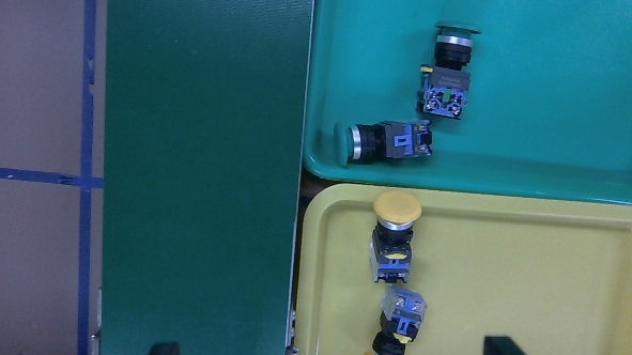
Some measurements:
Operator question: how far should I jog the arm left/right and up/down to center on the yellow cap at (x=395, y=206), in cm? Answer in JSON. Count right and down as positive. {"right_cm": 7.0, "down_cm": -0.3}
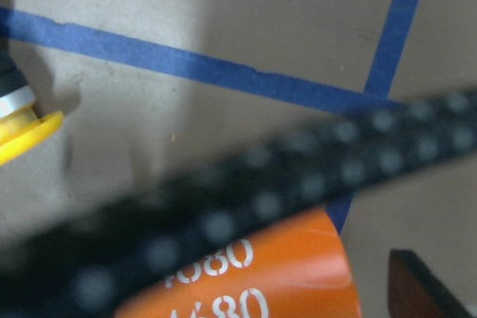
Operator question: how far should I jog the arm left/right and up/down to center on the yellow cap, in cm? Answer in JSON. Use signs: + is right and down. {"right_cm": -7.2, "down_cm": -5.0}
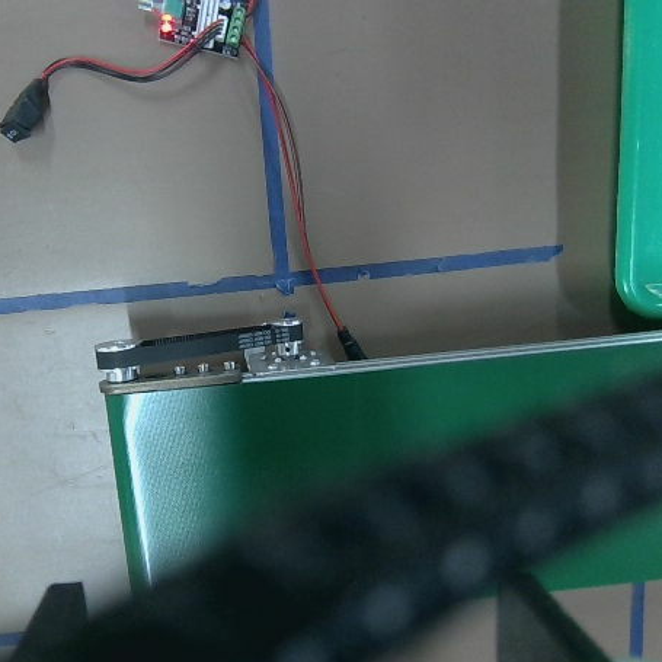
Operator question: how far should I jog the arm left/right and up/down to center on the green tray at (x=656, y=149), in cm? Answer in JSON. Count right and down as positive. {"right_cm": 25.7, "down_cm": -15.6}
